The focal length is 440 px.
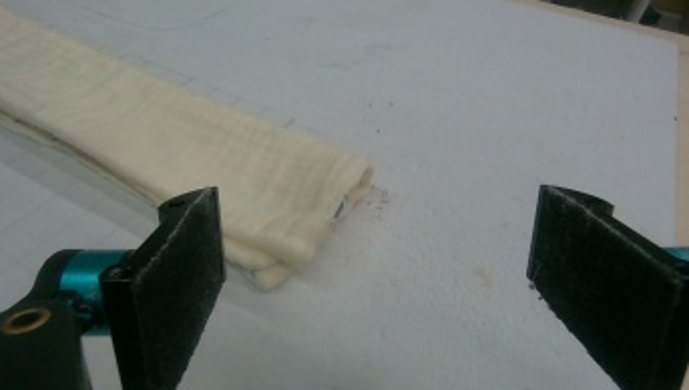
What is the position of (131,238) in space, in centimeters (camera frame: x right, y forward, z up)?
(-9.2, 18.5, -1.9)

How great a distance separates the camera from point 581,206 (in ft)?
0.298

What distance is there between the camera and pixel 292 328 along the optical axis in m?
0.161

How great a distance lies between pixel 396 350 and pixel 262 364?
48 millimetres

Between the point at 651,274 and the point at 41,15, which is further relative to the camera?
the point at 41,15

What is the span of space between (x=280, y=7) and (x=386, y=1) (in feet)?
0.309

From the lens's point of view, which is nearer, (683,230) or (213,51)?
(683,230)

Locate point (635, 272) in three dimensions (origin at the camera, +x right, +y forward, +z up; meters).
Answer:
(0.049, 0.075, -0.013)

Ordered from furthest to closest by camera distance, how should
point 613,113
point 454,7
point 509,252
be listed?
point 454,7 > point 613,113 > point 509,252

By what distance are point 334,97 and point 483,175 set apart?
10.2 centimetres

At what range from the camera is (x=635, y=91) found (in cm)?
30.1

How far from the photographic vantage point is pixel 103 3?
34.9cm

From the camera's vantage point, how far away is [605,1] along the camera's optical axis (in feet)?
6.645

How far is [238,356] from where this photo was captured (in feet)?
0.499

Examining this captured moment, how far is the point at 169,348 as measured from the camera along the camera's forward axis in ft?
0.248

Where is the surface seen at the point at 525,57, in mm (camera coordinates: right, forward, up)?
(133, 325, 101)

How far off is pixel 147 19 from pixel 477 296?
31.2 cm

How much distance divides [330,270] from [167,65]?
0.631 feet

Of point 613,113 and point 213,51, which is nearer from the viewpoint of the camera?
point 613,113

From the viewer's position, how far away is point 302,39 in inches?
12.68

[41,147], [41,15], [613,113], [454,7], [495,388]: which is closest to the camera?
[495,388]

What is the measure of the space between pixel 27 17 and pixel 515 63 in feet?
1.207

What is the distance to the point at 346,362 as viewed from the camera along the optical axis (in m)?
0.154
